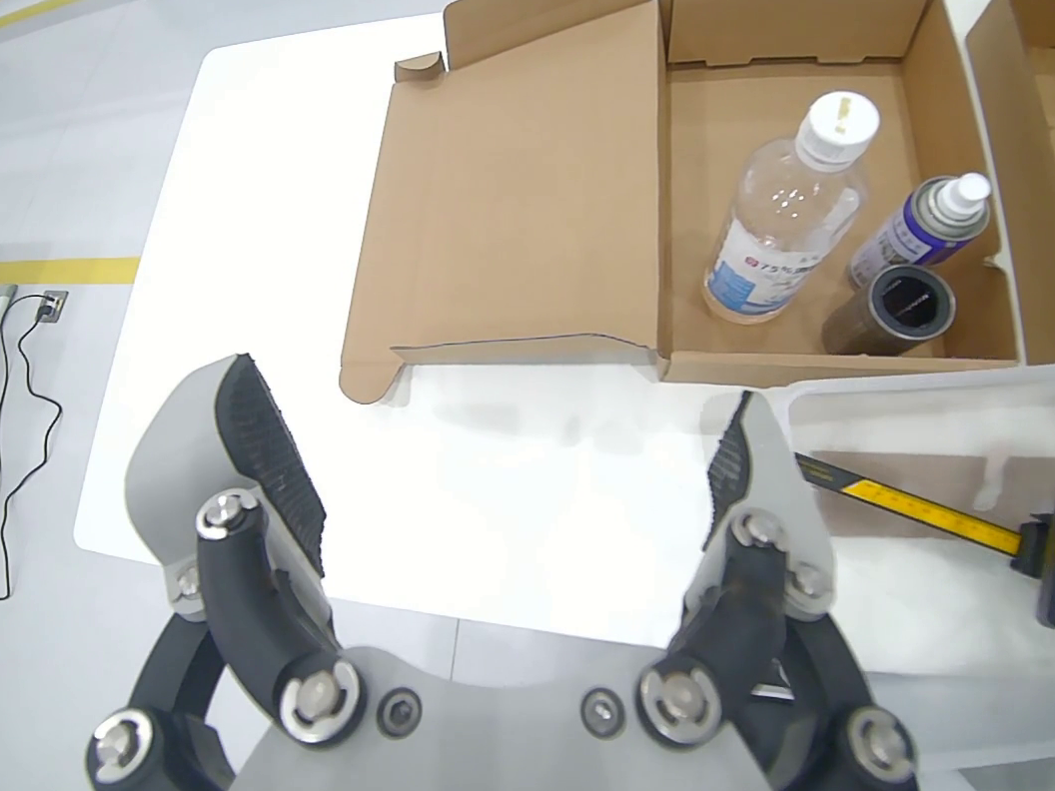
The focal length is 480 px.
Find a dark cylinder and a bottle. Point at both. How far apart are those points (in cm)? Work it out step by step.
Dark cylinder: pixel (903, 307), depth: about 29.7 cm
Bottle: pixel (801, 190), depth: about 23.1 cm
Offset in the image plane: about 11.8 cm
Depth offset = 29.7 - 23.1 = 6.6 cm
Straight-line distance = sqrt(offset in the image plane^2 + depth offset^2) = sqrt(11.8^2 + 6.6^2) = 13.5 cm
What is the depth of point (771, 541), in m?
0.09
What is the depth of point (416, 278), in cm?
42.0
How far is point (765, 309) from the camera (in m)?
0.34
